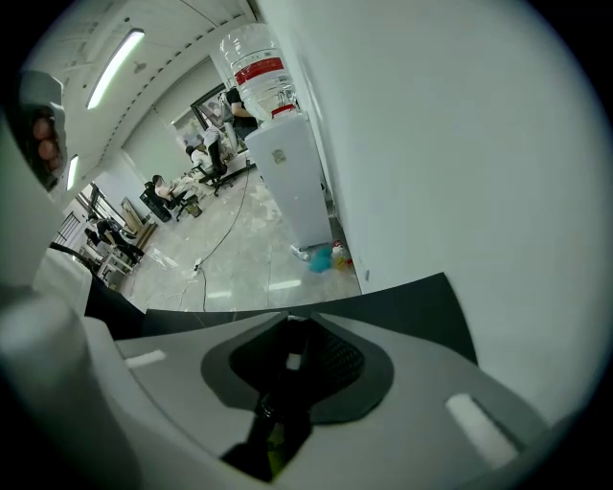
Assess if the point at 192,140 is at a larger distance from the camera than the point at 416,138.
yep

Checking: how far is the point at 195,189 from my camera right now?
approximately 2.90 meters

What's the depth to the point at 419,198?
approximately 0.15 meters

Distance, the point at 195,189 to the point at 241,196?
approximately 1.66 meters

Which one is closer up, the point at 244,155 or the point at 241,196?
the point at 241,196

